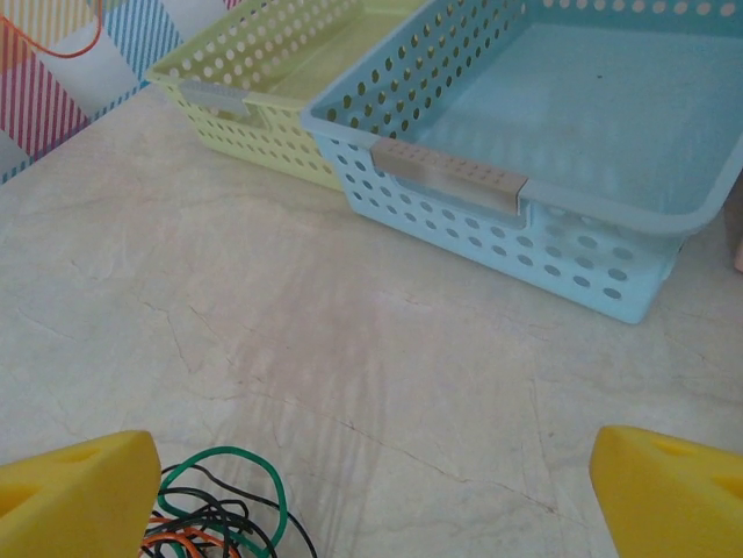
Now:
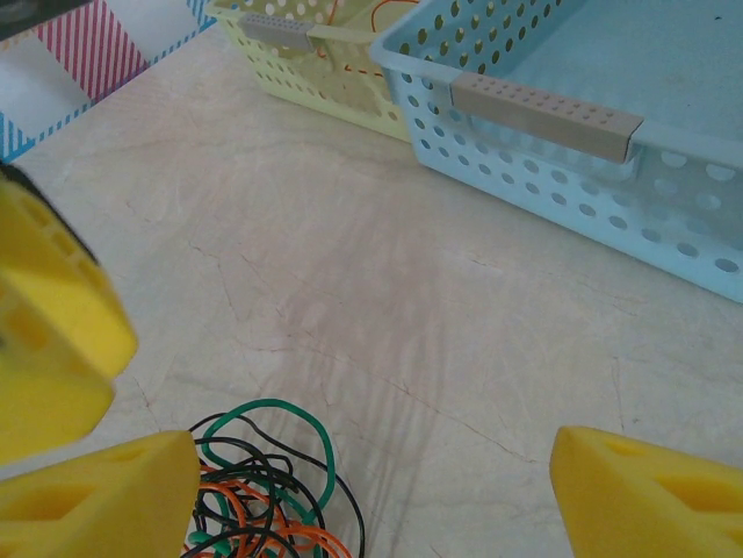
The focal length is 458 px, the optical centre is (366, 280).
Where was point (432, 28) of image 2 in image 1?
[356, 94]
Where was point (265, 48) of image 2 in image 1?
[204, 109]
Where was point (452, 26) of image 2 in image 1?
[374, 90]
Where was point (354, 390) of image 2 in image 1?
[304, 430]
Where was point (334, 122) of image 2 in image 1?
[275, 175]
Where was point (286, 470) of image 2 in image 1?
[241, 513]
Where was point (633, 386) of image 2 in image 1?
[548, 404]
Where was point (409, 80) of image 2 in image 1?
[336, 143]
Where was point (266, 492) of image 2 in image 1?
[222, 536]
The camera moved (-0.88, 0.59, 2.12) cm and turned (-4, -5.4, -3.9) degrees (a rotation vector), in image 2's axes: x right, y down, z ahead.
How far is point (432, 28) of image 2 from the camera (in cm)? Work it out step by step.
In image 1: (356, 94)
Lens distortion: small
Corrected for the turn = (356, 94) rotated by (4, 5.4, 3.9) degrees = (414, 56)
Disparity in y = 56 - 28 = 28 px
Pixels from centre = 56 - 280 = -224 px
Depth = (focal length * move down - pixels from centre * move ahead) / disparity = (458 * 0.59 - (-224) * 2.12) / 28 = (270.22 - (-474.88)) / 28 = 745.1 / 28 = 26.6 cm
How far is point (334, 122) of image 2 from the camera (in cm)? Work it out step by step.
In image 1: (275, 175)
Lens distortion: small
Corrected for the turn = (275, 175) rotated by (4, 5.4, 3.9) degrees = (326, 138)
Disparity in y = 138 - 122 = 16 px
Pixels from centre = 138 - 280 = -142 px
Depth = (focal length * move down - pixels from centre * move ahead) / disparity = (458 * 0.59 - (-142) * 2.12) / 16 = (270.22 - (-301.04)) / 16 = 571.26 / 16 = 35.7 cm
